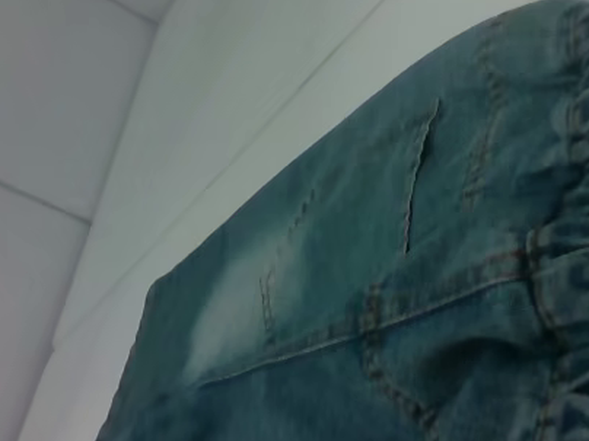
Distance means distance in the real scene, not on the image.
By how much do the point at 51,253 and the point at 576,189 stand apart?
894mm

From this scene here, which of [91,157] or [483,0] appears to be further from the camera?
[91,157]

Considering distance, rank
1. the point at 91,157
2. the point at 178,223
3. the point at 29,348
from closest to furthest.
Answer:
1. the point at 178,223
2. the point at 29,348
3. the point at 91,157

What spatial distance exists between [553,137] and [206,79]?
2.094 ft

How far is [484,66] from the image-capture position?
382 millimetres

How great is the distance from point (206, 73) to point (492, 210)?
0.653 meters

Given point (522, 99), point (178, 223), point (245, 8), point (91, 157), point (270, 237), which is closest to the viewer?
point (522, 99)

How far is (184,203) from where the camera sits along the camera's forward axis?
30.27 inches

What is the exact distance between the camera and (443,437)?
292mm

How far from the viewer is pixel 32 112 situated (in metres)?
1.152

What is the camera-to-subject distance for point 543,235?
0.903ft

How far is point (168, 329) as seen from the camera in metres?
0.624

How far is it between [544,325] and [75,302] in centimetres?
82.0

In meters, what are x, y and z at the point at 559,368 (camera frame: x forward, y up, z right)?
(0.262, -0.043, 0.076)

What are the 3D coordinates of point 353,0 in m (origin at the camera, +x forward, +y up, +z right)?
(0.606, 0.152, 0.041)

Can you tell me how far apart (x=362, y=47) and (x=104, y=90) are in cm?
74.7

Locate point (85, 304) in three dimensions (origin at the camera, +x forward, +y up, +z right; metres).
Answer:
(0.960, -0.092, -0.228)

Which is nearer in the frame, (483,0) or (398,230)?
(398,230)

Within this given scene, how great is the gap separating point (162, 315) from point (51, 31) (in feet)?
2.312

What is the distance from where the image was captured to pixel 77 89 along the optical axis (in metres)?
1.206

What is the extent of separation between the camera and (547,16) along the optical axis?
1.153 ft

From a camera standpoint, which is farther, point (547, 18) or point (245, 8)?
point (245, 8)

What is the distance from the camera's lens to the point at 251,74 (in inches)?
29.90
